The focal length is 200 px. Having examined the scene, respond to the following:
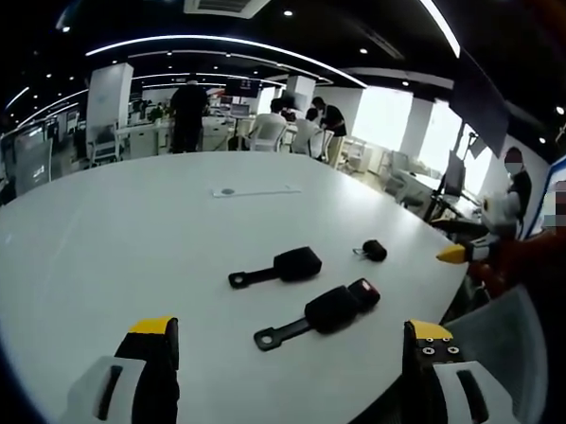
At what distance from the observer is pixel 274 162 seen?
996 millimetres

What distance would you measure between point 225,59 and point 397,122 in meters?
4.755

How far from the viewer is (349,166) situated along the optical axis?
430.6cm

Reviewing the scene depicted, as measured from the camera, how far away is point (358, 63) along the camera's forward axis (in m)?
3.518

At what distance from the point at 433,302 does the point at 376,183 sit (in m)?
3.769

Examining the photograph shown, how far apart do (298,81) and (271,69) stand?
3.713ft

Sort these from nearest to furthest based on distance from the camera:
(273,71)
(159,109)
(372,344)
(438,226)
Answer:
(372,344) → (438,226) → (159,109) → (273,71)

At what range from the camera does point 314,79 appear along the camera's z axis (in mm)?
5115

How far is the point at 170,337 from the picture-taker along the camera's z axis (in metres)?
0.076

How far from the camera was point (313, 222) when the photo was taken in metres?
0.509

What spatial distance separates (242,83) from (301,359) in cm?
357.0

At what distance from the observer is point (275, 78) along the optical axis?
548.3 cm

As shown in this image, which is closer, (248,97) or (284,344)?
(284,344)

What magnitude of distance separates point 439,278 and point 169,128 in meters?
3.125

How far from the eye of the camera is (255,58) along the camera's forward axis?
12.949 ft

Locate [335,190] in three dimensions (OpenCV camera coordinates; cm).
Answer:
(20.7, -8.6, 77.2)

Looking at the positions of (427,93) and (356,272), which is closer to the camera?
(356,272)

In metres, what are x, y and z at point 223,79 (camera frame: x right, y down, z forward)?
(-1.845, -4.117, 5.041)

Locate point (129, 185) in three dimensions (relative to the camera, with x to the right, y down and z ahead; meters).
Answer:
(-0.532, -0.104, 0.540)

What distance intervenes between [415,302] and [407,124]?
4.759 meters

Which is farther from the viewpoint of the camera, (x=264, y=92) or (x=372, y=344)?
(x=264, y=92)

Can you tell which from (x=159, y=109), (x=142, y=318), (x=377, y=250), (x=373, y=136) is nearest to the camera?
(x=142, y=318)

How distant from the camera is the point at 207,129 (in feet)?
8.592
